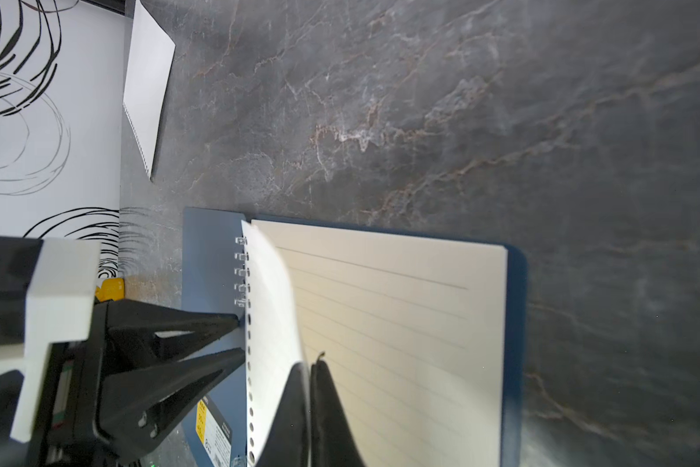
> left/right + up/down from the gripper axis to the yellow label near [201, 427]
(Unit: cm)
In the gripper's frame, pointing the fingers straight at the yellow label near [201, 427] calls for a shift of 9.8 centimeters to the left and 19.6 centimeters down.
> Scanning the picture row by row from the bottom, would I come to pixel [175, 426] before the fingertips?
Yes.
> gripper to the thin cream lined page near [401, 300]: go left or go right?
For the thin cream lined page near [401, 300], it's right.
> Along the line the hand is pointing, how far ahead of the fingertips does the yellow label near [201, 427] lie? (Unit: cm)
About 9.2 centimeters along the axis.
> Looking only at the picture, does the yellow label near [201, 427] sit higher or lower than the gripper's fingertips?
In the picture, the yellow label near [201, 427] appears lower than the gripper's fingertips.
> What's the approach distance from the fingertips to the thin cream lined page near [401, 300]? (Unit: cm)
Around 2.6 centimeters to go.
